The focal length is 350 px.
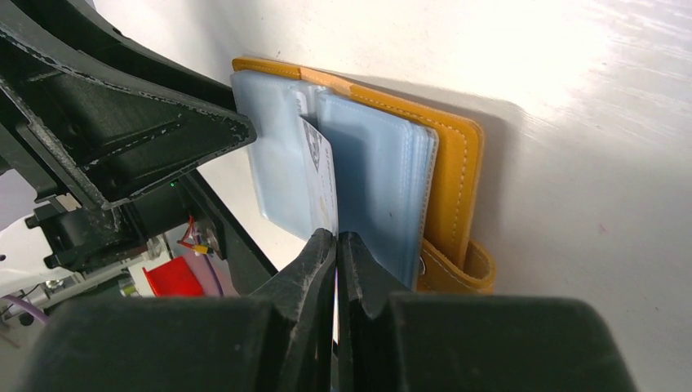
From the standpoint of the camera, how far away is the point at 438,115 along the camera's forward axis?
110 millimetres

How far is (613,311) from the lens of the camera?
0.100m

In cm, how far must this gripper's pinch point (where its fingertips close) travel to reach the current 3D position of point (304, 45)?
8.8

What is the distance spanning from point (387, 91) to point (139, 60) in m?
0.145

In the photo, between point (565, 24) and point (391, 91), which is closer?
point (565, 24)

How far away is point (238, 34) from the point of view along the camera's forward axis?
20.2 cm

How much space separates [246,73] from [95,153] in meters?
0.084

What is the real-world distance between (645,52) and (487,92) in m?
0.037

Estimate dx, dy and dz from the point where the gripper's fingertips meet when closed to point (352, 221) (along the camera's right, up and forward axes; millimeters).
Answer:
(7, 6, 6)

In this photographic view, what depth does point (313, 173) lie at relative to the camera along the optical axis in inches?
6.56

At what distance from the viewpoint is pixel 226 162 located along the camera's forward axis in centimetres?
30.9

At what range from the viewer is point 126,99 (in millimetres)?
162

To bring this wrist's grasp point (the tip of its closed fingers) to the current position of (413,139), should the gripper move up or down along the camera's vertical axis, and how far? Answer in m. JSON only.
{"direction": "up", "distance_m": 0.037}

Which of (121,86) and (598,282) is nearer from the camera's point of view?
(598,282)

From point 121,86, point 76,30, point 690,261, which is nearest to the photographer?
point 690,261

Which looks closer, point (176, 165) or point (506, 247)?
point (506, 247)

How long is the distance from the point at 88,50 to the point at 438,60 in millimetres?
181

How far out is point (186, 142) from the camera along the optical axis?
0.181 meters

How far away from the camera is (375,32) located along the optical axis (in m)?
0.126

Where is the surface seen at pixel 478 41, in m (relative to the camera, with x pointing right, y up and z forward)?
(0.038, 0.043, 0.099)

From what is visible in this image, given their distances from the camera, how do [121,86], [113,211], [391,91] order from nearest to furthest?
[391,91], [121,86], [113,211]

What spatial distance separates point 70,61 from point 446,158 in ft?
0.510

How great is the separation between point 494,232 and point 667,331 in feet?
0.163

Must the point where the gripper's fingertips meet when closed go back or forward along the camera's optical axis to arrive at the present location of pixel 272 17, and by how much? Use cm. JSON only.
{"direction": "forward", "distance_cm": 2.1}

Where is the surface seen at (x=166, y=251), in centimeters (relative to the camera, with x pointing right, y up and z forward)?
(-52.9, -17.1, 104.6)

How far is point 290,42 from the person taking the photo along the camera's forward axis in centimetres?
16.7

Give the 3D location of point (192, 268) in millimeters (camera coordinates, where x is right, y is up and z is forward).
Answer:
(-317, -156, 740)
